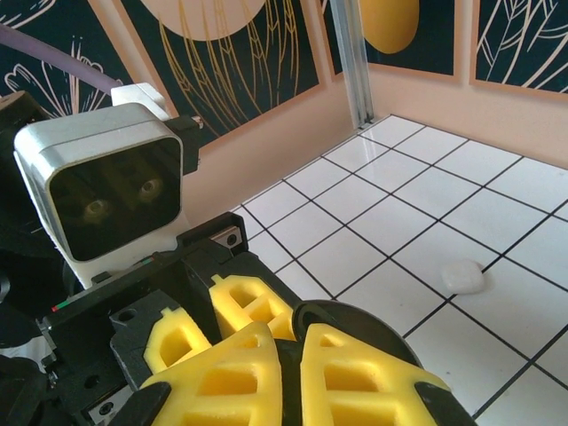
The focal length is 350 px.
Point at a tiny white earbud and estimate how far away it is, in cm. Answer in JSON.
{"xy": [463, 278], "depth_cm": 42.7}
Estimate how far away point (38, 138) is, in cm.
9.4
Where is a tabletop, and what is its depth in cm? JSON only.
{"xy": [417, 190], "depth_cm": 58.4}
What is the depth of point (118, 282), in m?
0.136
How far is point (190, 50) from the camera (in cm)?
60.8
